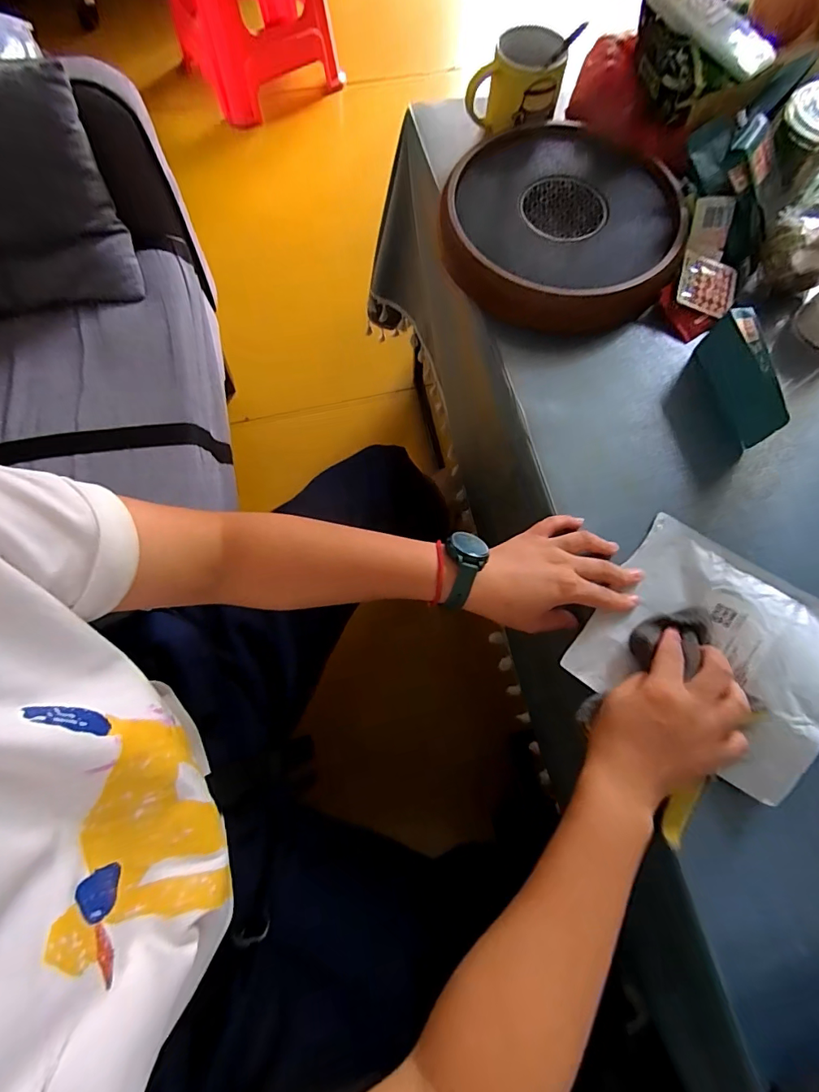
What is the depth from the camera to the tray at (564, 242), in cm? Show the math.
Edge pixels: (440, 228), (687, 228)
True size across the view ≈ 28.5 cm
Apparent size = 687 - 440 = 247 px
Focal length ≈ 460 px
Distance from the camera = focal length * true size / apparent size = 460 * 28.5 / 247 = 53.1 cm
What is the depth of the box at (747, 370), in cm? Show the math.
Edge pixels: (718, 321), (770, 437)
True size across the view ≈ 12.6 cm
Apparent size = sqrt((770 - 718)^2 + (437 - 321)^2) = 127 px
Distance from the camera = focal length * true size / apparent size = 460 * 12.6 / 127 = 45.6 cm
